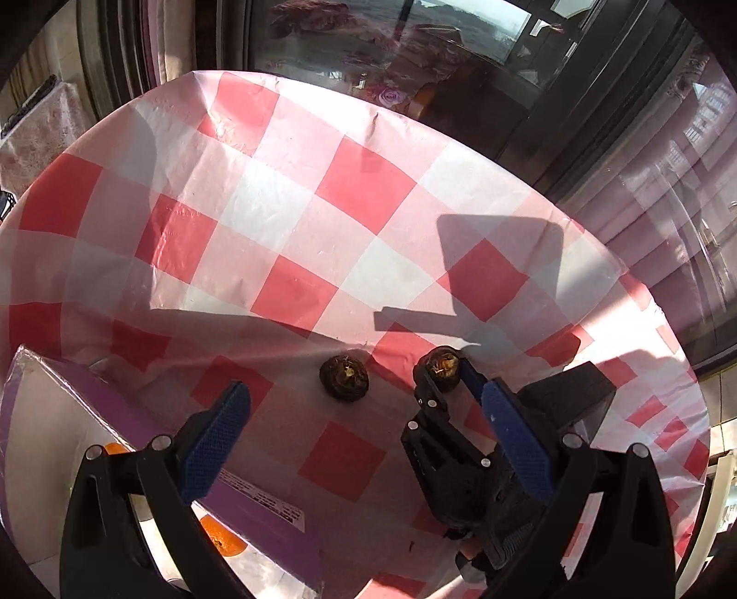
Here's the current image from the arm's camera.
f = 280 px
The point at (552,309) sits 18.9 centimeters from the camera.
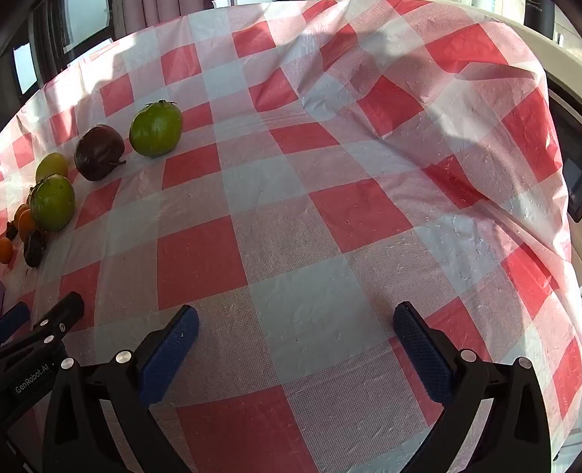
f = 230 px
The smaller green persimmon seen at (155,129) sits 18.0 centimeters from the camera.
